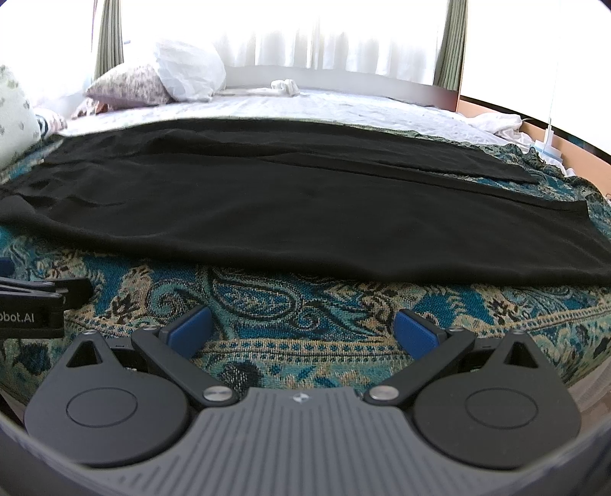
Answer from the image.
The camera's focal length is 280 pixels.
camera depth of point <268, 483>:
3cm
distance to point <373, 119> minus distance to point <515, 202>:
42cm
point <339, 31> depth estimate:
138cm
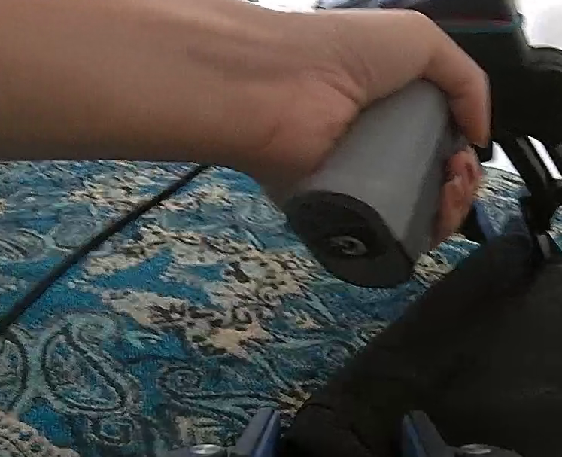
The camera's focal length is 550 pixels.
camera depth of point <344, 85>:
16cm
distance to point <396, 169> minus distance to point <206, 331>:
-7cm
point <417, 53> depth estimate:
18cm
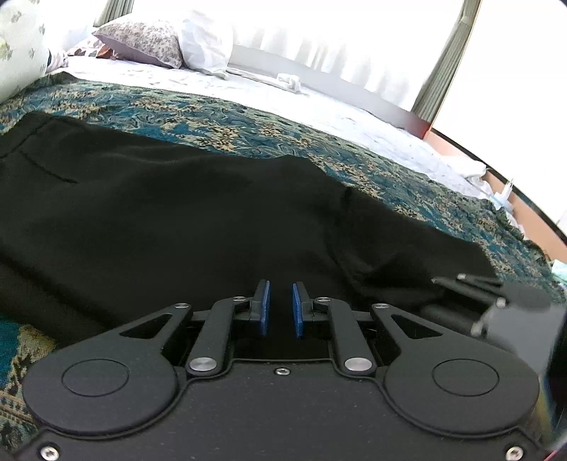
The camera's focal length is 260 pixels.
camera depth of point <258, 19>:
127cm
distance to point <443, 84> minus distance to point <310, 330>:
136cm
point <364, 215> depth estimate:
27cm
